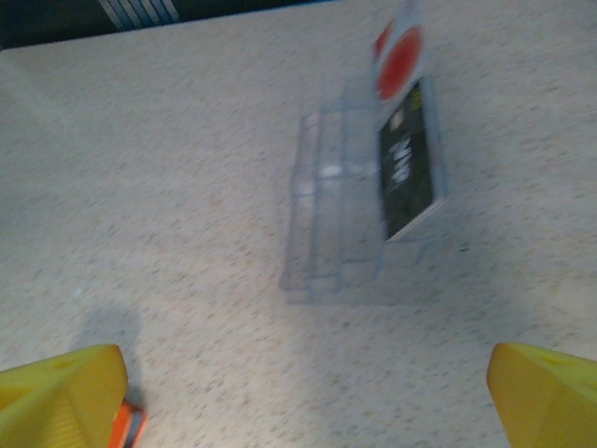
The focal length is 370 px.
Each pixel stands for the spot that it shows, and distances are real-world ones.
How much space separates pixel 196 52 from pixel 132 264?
313 millimetres

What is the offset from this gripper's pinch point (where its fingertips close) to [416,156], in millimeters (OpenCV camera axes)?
(60, -72, 99)

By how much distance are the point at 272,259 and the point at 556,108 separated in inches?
10.66

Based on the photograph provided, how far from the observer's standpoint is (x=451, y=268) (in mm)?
262

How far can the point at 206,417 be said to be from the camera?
25.5 centimetres

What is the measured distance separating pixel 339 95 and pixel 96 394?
35.6cm

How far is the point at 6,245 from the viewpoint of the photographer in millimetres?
399

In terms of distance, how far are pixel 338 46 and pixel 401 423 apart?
0.386 metres

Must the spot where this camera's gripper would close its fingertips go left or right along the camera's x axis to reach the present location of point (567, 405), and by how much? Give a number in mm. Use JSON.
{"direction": "right", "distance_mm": 48}

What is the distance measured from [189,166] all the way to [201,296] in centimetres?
15.0

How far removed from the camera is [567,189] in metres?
0.269

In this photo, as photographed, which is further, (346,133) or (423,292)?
(346,133)

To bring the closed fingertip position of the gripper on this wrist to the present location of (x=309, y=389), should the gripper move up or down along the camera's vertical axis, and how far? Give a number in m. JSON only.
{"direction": "down", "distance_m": 0.075}

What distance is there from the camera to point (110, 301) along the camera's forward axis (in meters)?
0.325

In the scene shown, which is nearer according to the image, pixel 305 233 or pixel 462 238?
pixel 462 238

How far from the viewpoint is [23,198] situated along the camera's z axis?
0.434m

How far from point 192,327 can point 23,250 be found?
9.38 inches

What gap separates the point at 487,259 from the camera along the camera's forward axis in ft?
0.848

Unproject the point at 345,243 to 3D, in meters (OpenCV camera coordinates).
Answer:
(0.037, 0.012, 0.294)

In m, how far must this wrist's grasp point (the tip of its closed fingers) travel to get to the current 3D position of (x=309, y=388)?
0.171

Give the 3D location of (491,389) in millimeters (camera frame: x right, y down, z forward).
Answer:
(49, 42, 93)

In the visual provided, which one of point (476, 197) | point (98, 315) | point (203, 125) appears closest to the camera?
point (476, 197)

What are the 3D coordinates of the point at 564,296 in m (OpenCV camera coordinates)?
(0.172, 0.044, 0.234)

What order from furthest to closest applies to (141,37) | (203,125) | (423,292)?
(141,37), (203,125), (423,292)

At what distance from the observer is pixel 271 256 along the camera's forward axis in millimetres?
305

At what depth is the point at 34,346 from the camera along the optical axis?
32.2 cm

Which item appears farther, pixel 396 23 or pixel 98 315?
pixel 98 315
